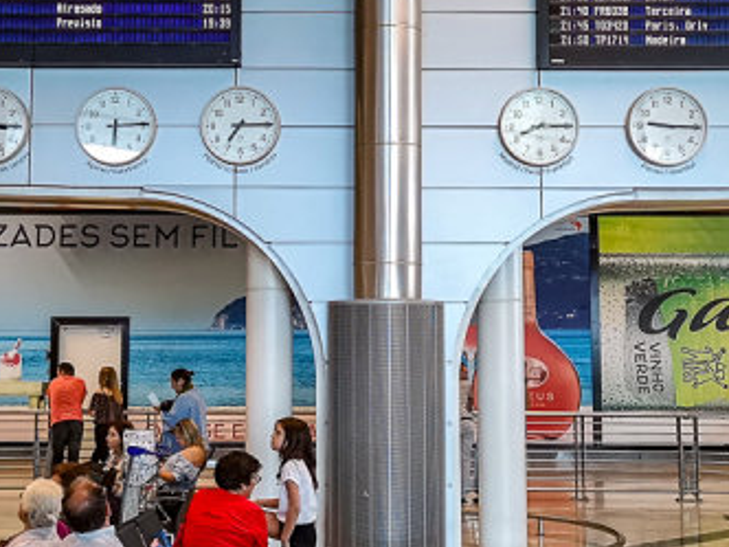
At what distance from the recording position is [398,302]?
8.91 metres

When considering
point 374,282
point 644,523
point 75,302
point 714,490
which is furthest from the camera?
point 75,302

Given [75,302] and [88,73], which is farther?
[75,302]

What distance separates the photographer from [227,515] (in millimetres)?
5454

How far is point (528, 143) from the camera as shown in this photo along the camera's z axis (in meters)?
9.41

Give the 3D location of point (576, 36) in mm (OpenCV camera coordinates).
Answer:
(1578, -1774, 9320)

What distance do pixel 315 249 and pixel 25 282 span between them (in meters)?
9.94

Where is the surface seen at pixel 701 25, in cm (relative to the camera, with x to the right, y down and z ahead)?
(250, -185, 930)

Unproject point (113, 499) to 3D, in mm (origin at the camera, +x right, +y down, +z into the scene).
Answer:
(-1799, 1609, 8978)

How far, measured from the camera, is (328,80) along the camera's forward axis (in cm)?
939

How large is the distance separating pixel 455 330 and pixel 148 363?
9.79m

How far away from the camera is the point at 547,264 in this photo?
61.3ft

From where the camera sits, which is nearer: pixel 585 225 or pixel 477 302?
pixel 477 302

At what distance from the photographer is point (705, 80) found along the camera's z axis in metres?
9.45

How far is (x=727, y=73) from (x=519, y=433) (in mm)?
3129

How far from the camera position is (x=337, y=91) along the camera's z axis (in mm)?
9390

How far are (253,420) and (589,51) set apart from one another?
3.76m

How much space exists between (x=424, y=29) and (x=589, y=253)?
9.67 m

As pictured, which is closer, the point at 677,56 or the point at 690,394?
the point at 677,56

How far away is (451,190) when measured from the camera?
31.0 ft

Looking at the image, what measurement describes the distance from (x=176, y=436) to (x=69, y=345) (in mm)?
9406

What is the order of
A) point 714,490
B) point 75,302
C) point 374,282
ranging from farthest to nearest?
1. point 75,302
2. point 714,490
3. point 374,282

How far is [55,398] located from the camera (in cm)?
1263
